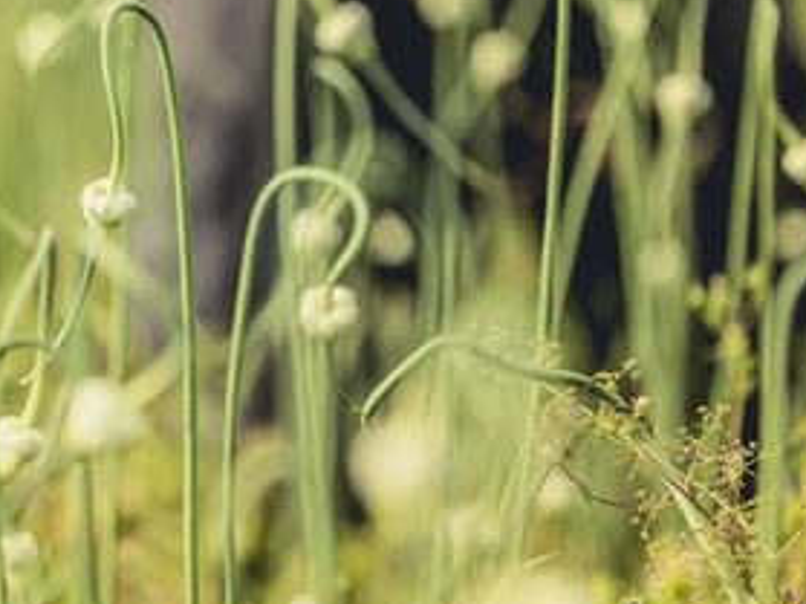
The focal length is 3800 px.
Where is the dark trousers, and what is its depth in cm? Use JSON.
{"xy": [244, 73], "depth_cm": 251.1}
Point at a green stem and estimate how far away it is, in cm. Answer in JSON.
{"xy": [229, 466], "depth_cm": 166.2}
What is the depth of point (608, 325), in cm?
262.9
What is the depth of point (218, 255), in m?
2.568
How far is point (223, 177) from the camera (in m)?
2.547
